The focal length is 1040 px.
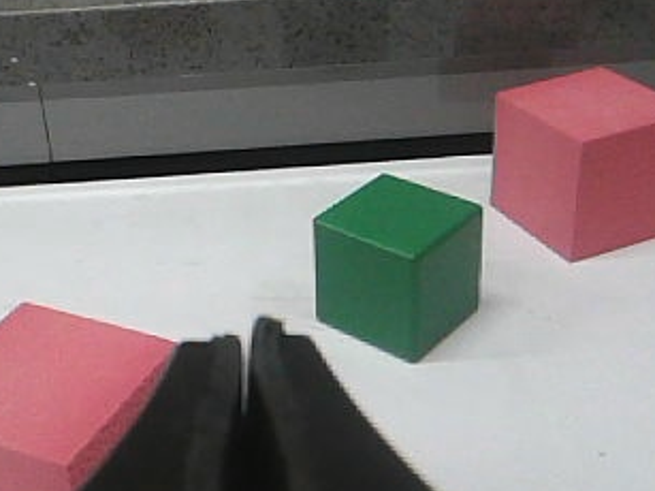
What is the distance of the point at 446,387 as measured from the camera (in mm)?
393

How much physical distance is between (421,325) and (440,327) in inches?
0.64

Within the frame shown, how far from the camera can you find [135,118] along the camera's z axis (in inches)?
20.75

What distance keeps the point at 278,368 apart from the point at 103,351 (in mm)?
217

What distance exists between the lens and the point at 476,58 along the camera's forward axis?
0.521m

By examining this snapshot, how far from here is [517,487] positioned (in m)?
0.351

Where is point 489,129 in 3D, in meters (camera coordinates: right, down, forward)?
(0.083, -0.060, 0.545)

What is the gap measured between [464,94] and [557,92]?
0.067 m

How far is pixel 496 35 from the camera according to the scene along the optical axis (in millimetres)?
515

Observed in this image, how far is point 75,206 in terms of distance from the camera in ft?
1.692

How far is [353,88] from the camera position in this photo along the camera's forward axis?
1.725 feet

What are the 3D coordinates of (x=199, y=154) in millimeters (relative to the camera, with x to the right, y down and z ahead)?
(-67, -47, 544)

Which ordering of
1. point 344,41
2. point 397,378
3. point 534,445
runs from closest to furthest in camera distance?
1. point 534,445
2. point 397,378
3. point 344,41

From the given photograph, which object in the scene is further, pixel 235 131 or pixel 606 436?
pixel 235 131

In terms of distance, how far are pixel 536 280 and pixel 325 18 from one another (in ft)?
0.525

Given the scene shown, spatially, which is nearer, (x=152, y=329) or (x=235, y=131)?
(x=152, y=329)

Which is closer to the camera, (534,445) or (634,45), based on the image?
(534,445)

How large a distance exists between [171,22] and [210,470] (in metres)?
0.426

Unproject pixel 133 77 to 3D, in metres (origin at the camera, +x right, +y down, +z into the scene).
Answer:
(-0.097, -0.083, 0.511)

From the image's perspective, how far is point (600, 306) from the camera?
0.436 metres

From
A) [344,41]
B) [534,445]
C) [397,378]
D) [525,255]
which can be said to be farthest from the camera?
[344,41]

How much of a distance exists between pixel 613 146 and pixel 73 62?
25.3 centimetres

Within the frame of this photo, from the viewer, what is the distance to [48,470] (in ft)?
0.926
